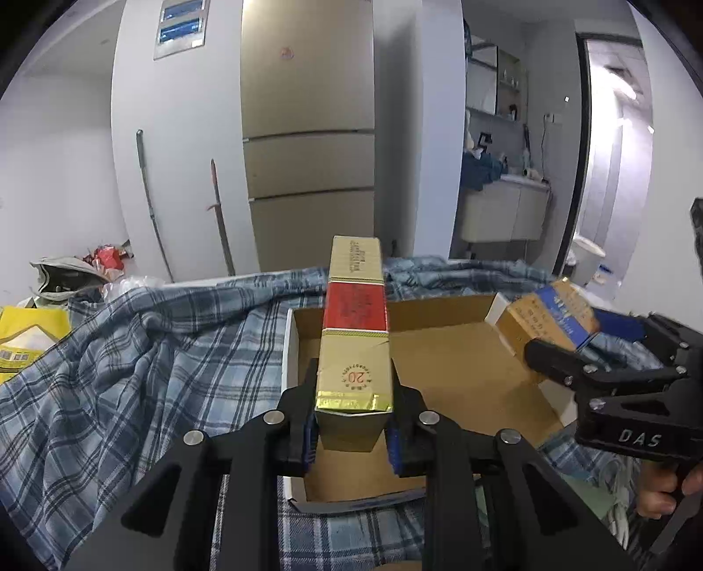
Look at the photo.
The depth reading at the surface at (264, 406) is 21.0 centimetres.
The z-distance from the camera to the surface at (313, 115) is 84.8 centimetres.
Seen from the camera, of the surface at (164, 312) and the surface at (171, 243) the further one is the surface at (171, 243).
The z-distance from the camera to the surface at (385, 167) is 144.3 centimetres.
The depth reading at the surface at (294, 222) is 106.2 centimetres.
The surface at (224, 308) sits 29.6 centimetres from the camera.
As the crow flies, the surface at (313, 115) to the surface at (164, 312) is 92.0 centimetres.
